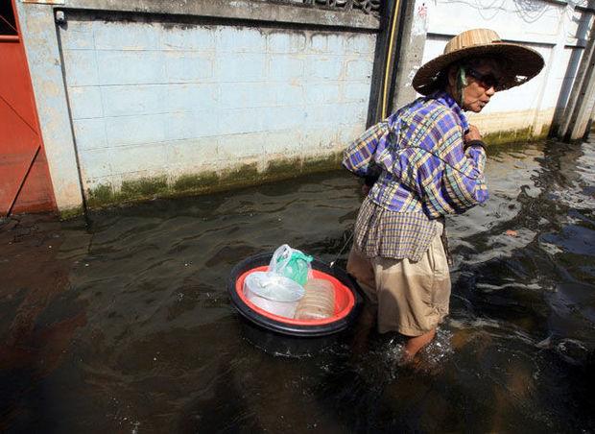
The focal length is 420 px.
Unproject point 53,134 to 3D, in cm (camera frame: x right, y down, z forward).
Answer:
(-244, -82, 421)

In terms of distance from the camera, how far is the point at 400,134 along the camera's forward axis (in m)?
2.31

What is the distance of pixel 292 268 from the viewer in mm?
2975

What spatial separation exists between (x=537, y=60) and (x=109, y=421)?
10.3 feet

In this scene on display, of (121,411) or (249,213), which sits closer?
(121,411)

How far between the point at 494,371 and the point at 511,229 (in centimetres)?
277

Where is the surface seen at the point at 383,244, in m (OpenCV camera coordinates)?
(0.50, 0.16, 2.45)

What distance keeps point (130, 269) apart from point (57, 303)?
26.4 inches

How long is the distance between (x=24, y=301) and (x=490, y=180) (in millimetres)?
6783

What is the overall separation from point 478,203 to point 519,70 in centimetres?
89

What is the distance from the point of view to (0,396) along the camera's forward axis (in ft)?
8.18

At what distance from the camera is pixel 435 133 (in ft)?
7.09

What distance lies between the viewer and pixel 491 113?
906 centimetres

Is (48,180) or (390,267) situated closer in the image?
(390,267)

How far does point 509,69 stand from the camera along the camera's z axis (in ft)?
8.02

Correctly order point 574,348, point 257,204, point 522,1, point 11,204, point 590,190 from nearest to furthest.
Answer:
point 574,348 → point 11,204 → point 257,204 → point 590,190 → point 522,1

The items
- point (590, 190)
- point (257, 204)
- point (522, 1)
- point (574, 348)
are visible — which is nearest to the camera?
point (574, 348)

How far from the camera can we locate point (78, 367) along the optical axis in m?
2.75

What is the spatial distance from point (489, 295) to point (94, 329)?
3376mm

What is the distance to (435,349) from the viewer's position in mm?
3131

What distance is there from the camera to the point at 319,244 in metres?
4.58

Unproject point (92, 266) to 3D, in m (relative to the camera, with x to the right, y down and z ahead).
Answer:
(-1.86, 0.45, 3.82)

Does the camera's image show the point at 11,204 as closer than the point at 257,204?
Yes
